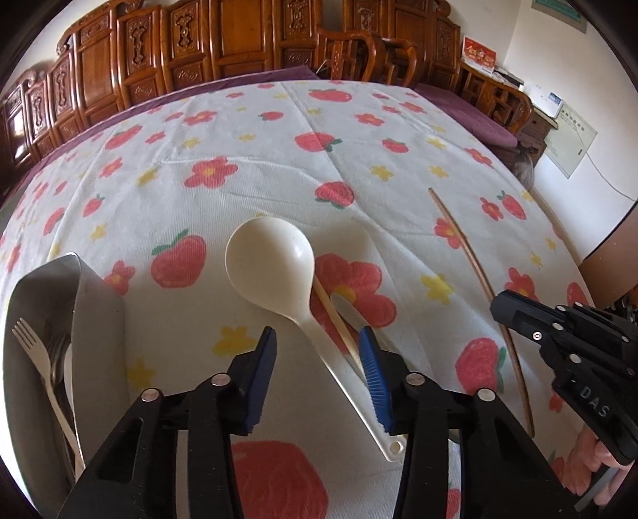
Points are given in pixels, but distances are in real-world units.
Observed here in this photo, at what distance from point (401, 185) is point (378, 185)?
0.086 ft

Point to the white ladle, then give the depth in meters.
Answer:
(271,263), 0.152 meters

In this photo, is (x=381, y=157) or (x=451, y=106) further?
(x=451, y=106)

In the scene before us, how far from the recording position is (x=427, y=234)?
0.647 feet

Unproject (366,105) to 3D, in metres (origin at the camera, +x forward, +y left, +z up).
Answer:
(0.342, -0.081, 0.281)

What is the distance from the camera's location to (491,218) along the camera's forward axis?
223 mm

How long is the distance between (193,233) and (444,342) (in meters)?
0.206

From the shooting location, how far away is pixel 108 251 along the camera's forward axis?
0.537 ft

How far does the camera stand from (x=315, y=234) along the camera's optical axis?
0.186 meters

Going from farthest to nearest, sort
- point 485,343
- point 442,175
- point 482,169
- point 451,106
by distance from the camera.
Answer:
point 451,106 → point 482,169 → point 442,175 → point 485,343

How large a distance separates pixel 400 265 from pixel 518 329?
0.099 meters

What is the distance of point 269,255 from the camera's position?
0.502ft

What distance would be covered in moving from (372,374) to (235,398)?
5.4 centimetres

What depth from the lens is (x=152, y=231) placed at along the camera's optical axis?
6.99 inches

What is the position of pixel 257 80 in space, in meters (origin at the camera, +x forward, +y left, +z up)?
(0.688, 0.228, 0.709)

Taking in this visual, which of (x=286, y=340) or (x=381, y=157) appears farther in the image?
(x=381, y=157)

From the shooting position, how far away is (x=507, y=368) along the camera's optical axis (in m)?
0.139

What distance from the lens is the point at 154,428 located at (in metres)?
0.049
